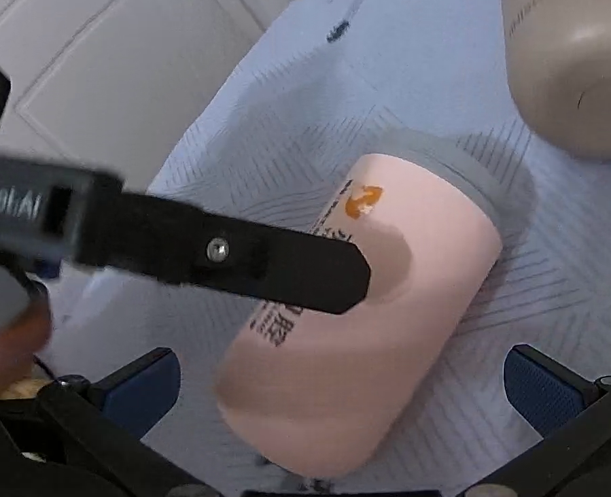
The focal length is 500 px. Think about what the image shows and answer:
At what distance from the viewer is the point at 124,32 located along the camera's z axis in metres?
1.162

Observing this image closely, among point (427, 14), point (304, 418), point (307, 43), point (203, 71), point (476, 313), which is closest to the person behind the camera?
point (304, 418)

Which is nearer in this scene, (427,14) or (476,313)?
(476,313)

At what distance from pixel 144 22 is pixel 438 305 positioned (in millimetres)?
1304

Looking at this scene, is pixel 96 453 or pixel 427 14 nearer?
pixel 96 453

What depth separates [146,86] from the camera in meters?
1.252

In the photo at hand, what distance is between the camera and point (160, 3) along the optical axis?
1207mm

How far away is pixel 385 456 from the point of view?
157 millimetres

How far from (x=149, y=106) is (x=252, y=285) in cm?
129.6

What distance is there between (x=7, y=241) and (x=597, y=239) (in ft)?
0.575

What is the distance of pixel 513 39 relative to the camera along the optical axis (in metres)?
0.148

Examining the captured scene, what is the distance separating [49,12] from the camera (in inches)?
39.83

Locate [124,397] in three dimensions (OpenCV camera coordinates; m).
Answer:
(-0.040, 0.033, 0.103)

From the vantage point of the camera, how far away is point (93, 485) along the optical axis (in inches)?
2.25

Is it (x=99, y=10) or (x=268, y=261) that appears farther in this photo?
(x=99, y=10)

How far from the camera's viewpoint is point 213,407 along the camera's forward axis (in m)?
0.210

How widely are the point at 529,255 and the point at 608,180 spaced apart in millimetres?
44

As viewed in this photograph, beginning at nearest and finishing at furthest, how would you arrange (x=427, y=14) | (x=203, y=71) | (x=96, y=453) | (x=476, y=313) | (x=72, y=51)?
(x=96, y=453) < (x=476, y=313) < (x=427, y=14) < (x=72, y=51) < (x=203, y=71)

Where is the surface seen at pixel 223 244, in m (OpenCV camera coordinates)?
(-0.017, -0.001, 0.104)

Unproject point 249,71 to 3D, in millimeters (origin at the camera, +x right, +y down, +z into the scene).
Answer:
(-46, -143, 389)

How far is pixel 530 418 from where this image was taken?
0.109m

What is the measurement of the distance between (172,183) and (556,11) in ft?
0.909

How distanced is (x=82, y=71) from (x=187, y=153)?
3.156 feet
